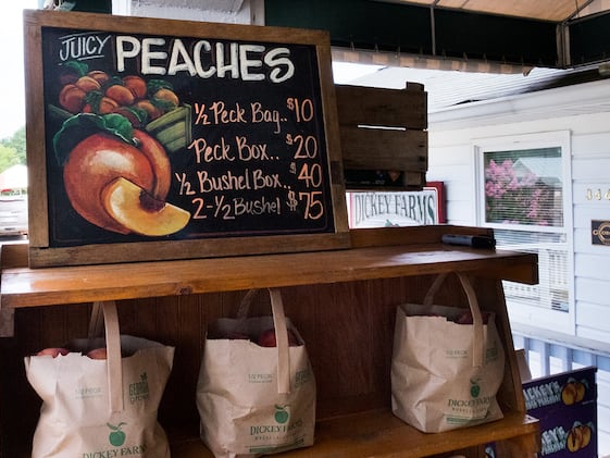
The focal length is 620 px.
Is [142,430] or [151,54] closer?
[142,430]

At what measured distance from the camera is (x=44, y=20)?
3.66 feet

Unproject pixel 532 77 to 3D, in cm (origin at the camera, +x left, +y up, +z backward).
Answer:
(-149, 99, -405)

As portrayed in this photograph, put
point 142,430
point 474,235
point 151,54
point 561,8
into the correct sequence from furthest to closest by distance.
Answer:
1. point 561,8
2. point 474,235
3. point 151,54
4. point 142,430

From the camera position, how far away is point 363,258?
3.85ft

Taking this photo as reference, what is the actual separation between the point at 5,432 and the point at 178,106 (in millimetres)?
666

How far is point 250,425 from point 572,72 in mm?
3363

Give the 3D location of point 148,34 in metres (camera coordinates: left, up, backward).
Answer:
(0.30, 0.37, -1.18)

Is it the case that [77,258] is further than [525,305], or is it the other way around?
[525,305]

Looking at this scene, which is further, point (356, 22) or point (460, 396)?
point (356, 22)

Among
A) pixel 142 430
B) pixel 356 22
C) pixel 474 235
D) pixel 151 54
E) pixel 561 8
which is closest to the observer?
pixel 142 430

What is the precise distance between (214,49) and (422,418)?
0.85 metres

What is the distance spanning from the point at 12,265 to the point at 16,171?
300 cm

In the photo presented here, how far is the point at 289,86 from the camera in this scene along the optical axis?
129cm

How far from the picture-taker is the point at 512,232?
4.29 metres

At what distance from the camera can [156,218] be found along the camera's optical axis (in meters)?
1.13

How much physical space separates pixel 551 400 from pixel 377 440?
4.96ft

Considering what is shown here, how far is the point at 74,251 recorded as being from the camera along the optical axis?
1069mm

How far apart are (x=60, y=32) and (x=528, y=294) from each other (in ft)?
12.3

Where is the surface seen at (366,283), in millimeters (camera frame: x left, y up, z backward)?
(-144, -127, -1438)

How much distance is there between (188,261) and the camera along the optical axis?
44.0 inches

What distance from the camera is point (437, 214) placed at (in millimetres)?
4787

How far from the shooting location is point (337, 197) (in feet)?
4.25
